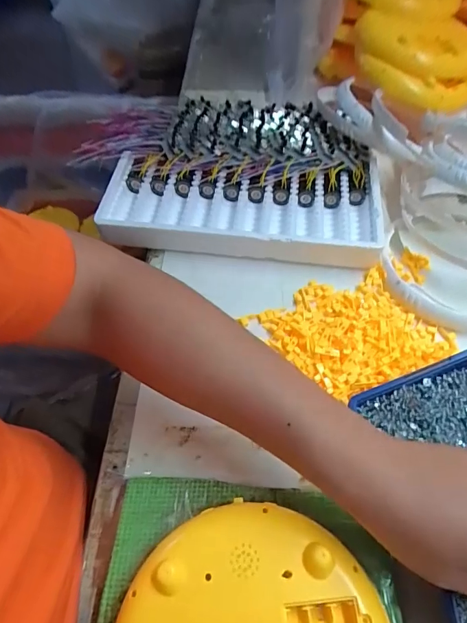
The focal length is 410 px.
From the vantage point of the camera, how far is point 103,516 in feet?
1.15

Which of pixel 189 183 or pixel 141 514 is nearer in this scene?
pixel 141 514

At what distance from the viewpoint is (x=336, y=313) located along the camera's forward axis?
0.45 meters

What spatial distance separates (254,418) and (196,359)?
0.06 meters

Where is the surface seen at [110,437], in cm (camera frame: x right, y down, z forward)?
(-11.6, 11.9, 38.6)

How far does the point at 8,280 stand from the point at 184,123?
0.43 meters

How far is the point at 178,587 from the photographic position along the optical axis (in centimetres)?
27.4

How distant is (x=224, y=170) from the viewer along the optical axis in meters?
0.55

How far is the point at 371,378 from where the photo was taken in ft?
1.30

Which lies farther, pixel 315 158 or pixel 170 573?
pixel 315 158

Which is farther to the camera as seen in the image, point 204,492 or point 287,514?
point 204,492

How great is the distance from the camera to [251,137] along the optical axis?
0.56 m

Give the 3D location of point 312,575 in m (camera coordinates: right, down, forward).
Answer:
(0.053, 0.177, 0.275)

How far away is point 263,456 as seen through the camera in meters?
0.37

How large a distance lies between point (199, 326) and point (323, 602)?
200 millimetres

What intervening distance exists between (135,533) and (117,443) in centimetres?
8.4

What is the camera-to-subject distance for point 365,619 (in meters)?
0.27

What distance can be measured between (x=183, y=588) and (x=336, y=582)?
10.3 cm

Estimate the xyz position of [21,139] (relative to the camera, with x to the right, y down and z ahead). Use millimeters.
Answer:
(-529, -428, 1021)

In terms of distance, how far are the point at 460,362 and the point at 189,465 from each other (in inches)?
10.24

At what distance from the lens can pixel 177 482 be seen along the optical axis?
35.0cm

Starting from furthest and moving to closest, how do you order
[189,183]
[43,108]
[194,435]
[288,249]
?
[43,108] > [189,183] > [288,249] > [194,435]

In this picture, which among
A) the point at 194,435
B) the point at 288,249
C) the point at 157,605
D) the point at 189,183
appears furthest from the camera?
the point at 189,183
